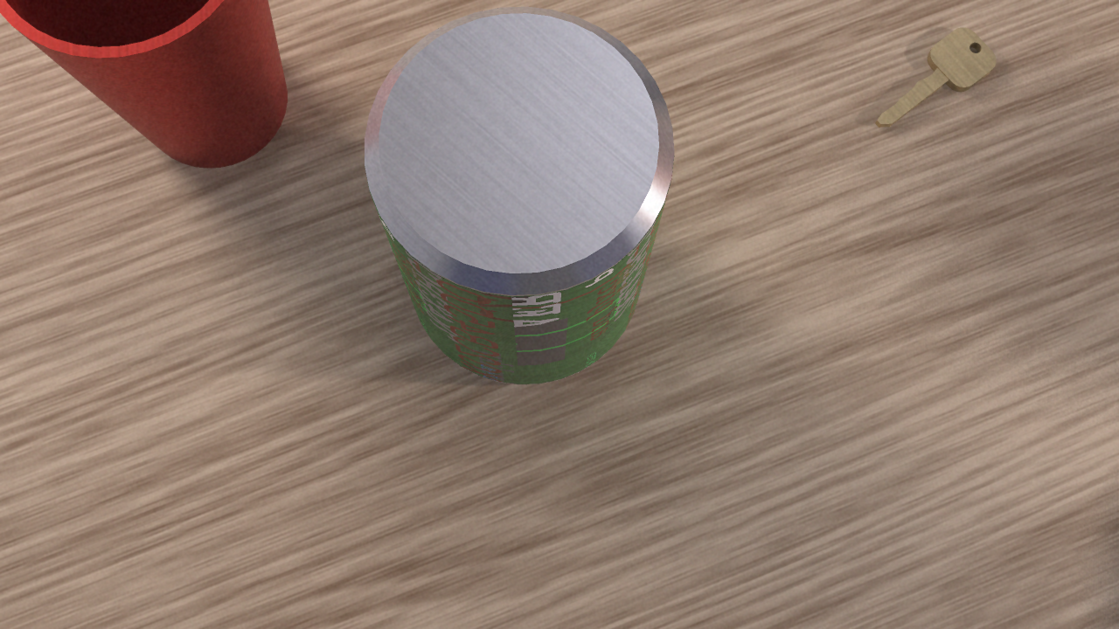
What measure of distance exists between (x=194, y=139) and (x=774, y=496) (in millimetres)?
208

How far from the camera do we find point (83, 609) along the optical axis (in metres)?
0.37

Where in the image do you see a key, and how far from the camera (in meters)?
[947, 70], 0.411 meters

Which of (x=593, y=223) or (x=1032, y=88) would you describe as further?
(x=1032, y=88)

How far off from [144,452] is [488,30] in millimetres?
178

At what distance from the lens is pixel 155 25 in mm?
395

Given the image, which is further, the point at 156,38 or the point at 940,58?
the point at 940,58

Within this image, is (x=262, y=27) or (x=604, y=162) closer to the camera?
(x=604, y=162)

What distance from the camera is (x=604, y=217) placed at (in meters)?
0.28

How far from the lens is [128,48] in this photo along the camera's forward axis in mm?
305

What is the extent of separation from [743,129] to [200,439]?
0.20 metres

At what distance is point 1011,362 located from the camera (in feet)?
1.28

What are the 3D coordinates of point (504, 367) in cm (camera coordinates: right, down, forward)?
(-1.6, 1.5, 35.9)

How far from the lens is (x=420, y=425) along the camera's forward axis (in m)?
0.38

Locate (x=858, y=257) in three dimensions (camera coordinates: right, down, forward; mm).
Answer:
(97, -19, 398)

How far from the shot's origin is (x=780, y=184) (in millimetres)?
404

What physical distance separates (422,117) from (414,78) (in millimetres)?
10

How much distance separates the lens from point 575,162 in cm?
28.7
